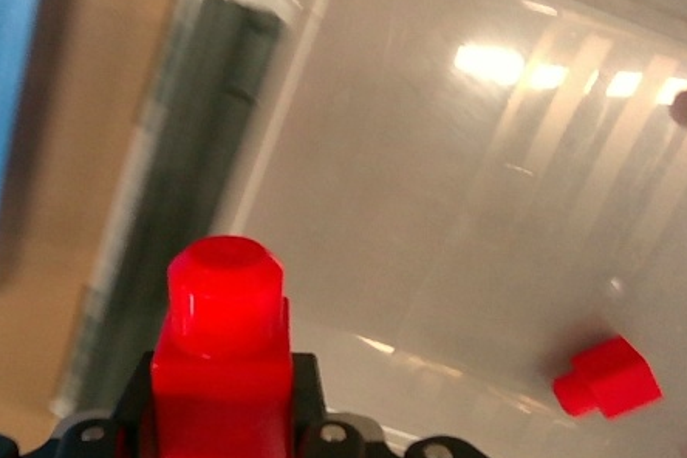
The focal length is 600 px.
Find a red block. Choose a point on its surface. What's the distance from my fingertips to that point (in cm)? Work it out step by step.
Where the fingertips would meet: at (227, 411), depth ≈ 16.4 cm
Red block: at (222, 364), depth ≈ 13.1 cm
Forward = object depth - fingertip depth = 13.1 - 16.4 = -3.3 cm
Right of the fingertips ≈ 0.1 cm
Down from the fingertips ≈ -2.3 cm
Total distance = sqrt(forward^2 + right^2 + down^2) = sqrt((-3.3)^2 + 0.1^2 + (-2.3)^2) = 4.0 cm
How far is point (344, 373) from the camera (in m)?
0.41
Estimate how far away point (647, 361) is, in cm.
40.5
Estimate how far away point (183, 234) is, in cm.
21.8
